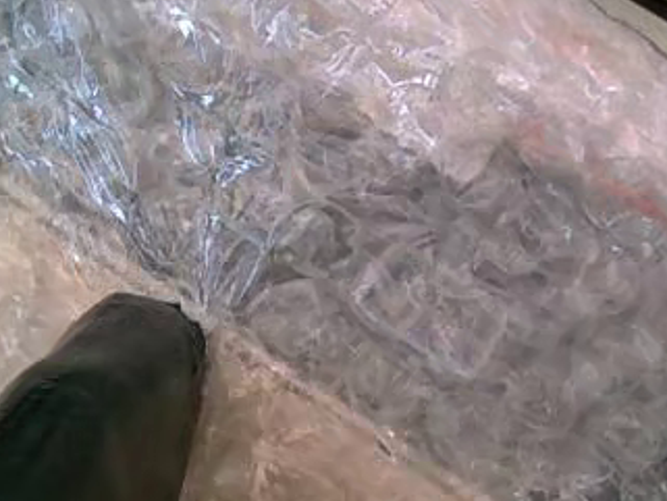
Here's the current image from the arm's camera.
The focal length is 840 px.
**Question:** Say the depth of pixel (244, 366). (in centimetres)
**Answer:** approximately 9.7 cm

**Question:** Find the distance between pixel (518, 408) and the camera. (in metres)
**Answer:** approximately 0.101 m

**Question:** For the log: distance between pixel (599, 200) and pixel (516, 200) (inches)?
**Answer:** approximately 0.5 in

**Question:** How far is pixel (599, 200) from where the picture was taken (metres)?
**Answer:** approximately 0.111 m

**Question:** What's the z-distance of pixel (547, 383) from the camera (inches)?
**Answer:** approximately 4.0 in

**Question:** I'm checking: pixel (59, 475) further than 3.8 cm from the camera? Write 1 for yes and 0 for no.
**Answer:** 1

